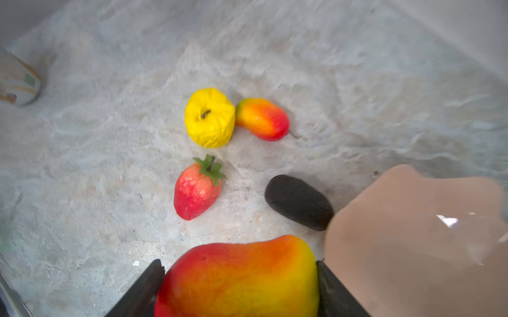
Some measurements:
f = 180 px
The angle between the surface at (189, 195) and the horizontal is 29 degrees.
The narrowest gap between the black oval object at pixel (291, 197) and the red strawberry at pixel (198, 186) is 5.6 cm.
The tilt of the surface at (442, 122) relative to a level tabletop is 0 degrees.
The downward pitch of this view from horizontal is 76 degrees.
